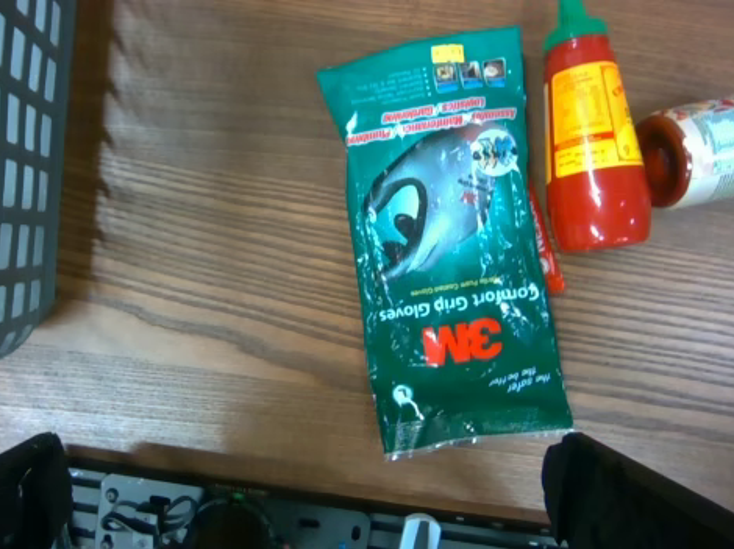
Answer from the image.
The separation between the fingertips and the packet at pixel (x=427, y=100) measures 0.299 metres.
Distance from the claw tips to the bottle at pixel (x=597, y=180) is estimated at 0.305 metres.
